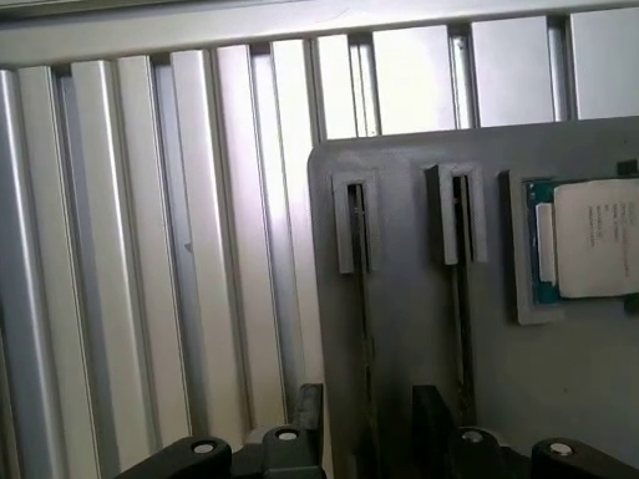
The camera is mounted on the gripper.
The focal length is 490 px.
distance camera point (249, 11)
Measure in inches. 7.7 in, roughly.
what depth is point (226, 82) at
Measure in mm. Point (226, 82) sits about 197 mm away.
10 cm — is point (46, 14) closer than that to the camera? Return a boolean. False
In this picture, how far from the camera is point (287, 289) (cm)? I'd estimate 19.8 cm.
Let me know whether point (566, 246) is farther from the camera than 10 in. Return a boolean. False
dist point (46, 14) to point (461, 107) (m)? I get 0.170 m.
